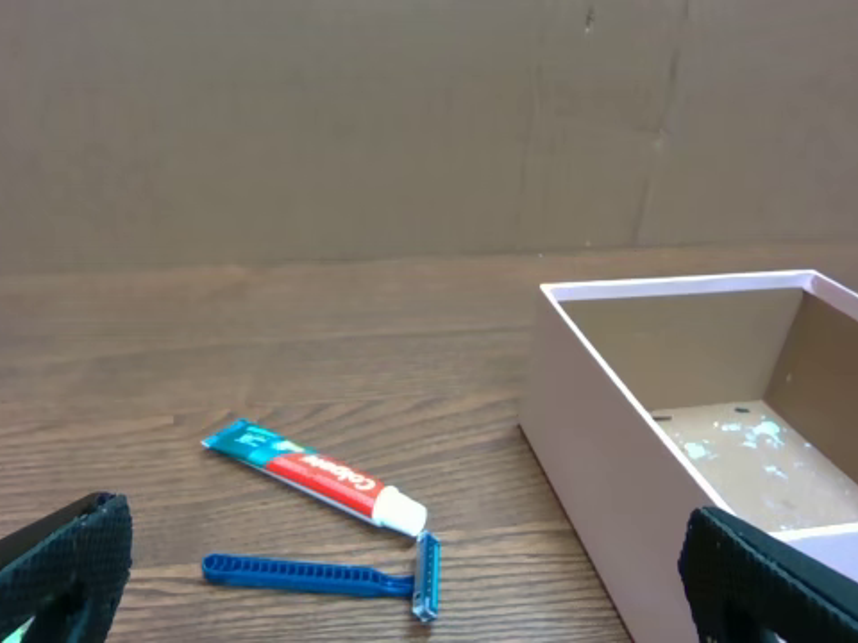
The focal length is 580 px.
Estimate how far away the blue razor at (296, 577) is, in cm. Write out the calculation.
Physical size: about 11.0 cm
Edge pixels: (206, 577), (438, 577)
Size in the image = 438 - 206 = 232 px
Distance from the camera = focal length * physical size / size in the image = 580 * 11.0 / 232 = 27.5 cm
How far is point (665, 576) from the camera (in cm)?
22.5
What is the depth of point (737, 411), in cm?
39.9
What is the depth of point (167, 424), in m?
0.38
